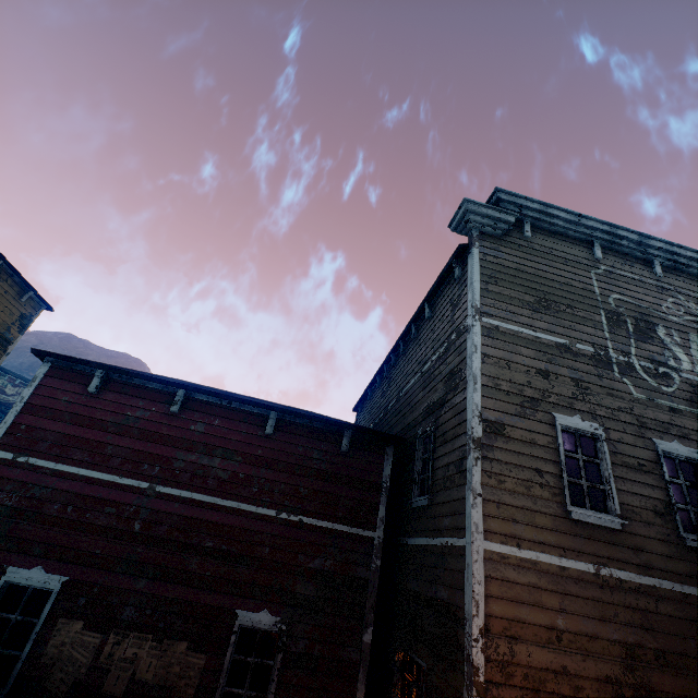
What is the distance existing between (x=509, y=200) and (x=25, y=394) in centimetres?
1177

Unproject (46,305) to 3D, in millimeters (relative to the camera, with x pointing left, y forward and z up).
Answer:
(12452, 14359, 1772)

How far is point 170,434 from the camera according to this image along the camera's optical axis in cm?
754

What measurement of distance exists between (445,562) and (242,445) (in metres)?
4.64

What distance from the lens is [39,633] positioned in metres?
5.73

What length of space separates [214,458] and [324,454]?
7.82 feet

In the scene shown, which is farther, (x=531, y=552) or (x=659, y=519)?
(x=659, y=519)

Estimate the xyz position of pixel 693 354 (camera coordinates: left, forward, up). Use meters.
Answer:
(-7.61, 7.72, -0.13)

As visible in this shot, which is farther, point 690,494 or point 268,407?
point 690,494

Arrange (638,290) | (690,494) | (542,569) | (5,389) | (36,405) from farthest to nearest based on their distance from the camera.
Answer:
(5,389)
(690,494)
(638,290)
(36,405)
(542,569)

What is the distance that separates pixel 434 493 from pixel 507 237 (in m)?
6.12

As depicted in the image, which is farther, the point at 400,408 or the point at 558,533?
the point at 400,408

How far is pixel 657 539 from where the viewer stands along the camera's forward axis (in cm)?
553

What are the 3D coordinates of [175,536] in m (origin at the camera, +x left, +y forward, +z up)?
(3.34, 6.71, -3.59)

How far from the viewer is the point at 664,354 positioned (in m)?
7.54

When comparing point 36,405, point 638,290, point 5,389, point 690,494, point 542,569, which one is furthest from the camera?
point 5,389

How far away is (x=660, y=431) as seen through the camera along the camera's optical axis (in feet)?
21.5

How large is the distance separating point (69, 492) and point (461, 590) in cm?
722

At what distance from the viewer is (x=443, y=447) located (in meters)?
6.74

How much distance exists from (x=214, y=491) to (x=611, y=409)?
7952 millimetres

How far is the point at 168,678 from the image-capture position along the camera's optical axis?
18.9 ft

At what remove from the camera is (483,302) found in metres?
7.21

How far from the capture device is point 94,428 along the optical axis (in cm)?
730
